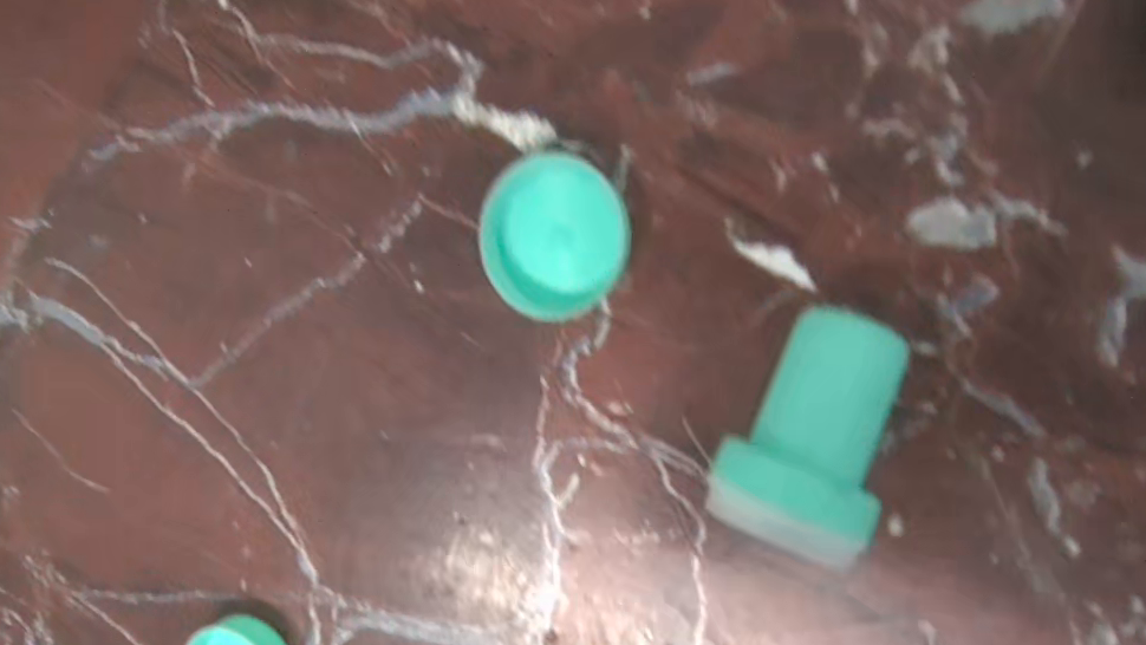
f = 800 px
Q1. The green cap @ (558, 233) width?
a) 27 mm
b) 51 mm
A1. a) 27 mm

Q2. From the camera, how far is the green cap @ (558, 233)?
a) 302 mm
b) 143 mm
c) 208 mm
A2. b) 143 mm

